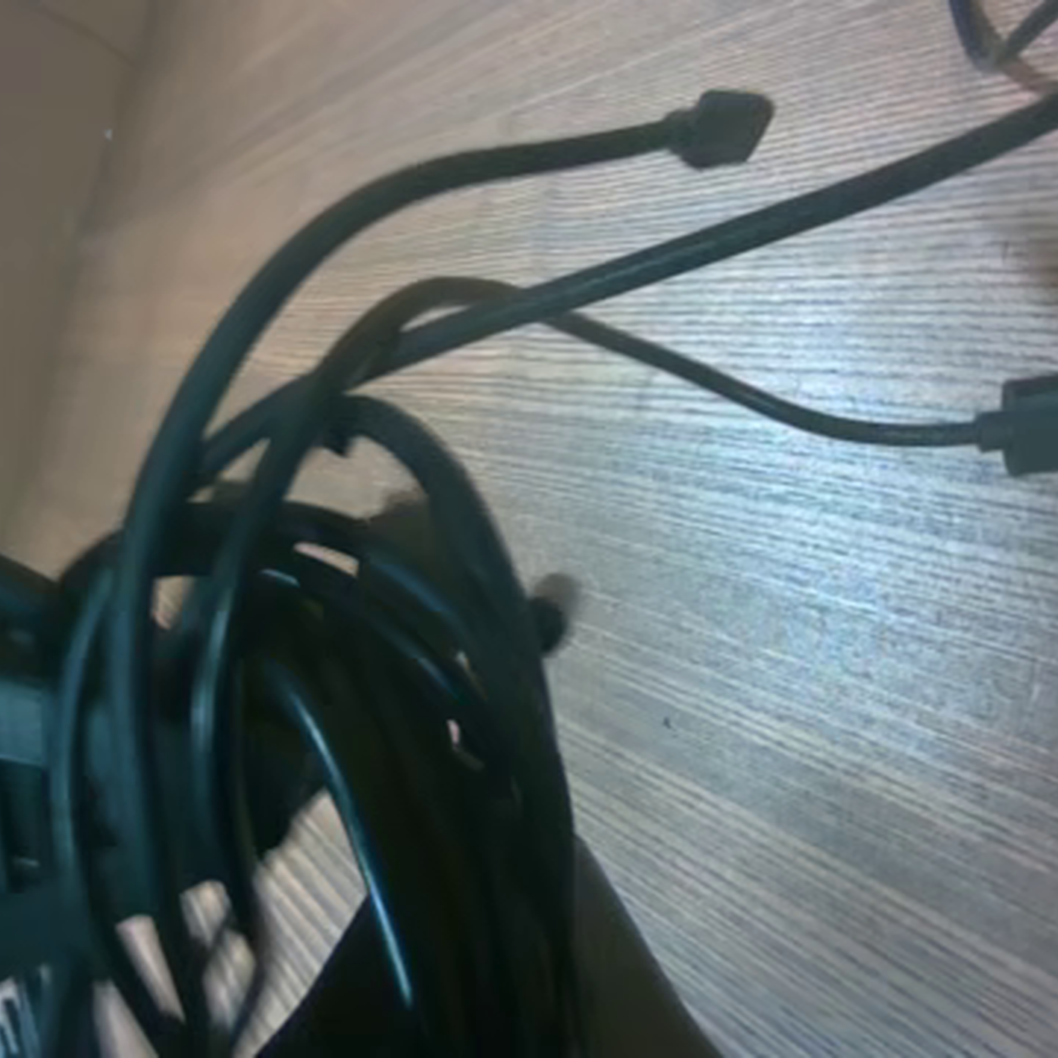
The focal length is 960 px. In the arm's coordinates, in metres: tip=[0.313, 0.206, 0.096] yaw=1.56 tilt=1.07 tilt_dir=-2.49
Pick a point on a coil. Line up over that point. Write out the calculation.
Coil: at (307, 633)
Where the gripper would land: (975, 872)
Offset right in the picture ≈ -0.007 m
Offset up in the picture ≈ 0.023 m
Picture right, in the arm's axes = (cos(yaw), sin(yaw)) = (cos(1.56), sin(1.56)) = (0.011, 1.000)
Picture up, in the arm's axes = (-sin(yaw), cos(yaw)) = (-1.000, 0.011)
Move = offset right × picture right + offset up × picture up = -0.007 × (0.011, 1.000) + 0.023 × (-1.000, 0.011) = (-0.023, -0.007) m
New position = tip + move = (0.313, 0.206) + (-0.023, -0.007) = (0.290, 0.199) m
Distance to move = √((-0.023)² + (-0.007)²) = 0.024 m
Lined up to begin with (within 0.02 m)? 0.024 ≥ 0.02, so no
